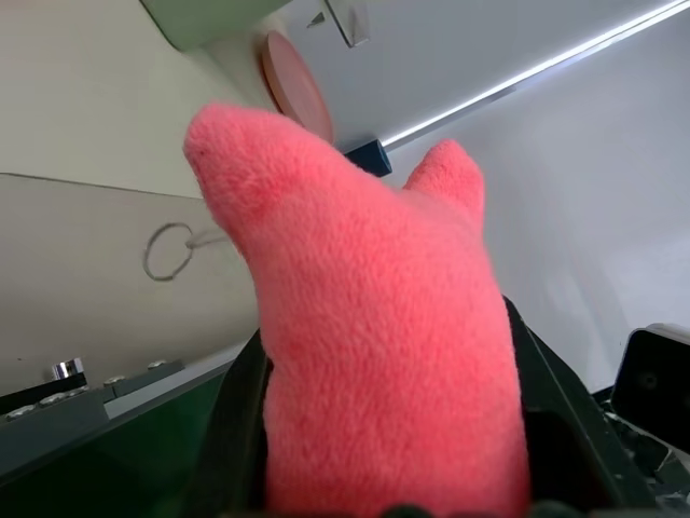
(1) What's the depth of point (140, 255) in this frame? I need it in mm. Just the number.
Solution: 278
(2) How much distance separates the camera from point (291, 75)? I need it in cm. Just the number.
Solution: 68.2
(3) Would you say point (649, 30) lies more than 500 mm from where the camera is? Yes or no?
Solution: Yes.
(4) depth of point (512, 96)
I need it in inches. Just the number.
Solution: 45.5
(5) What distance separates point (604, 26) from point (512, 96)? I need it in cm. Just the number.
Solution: 26.3
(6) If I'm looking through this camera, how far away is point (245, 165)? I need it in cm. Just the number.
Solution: 6.4
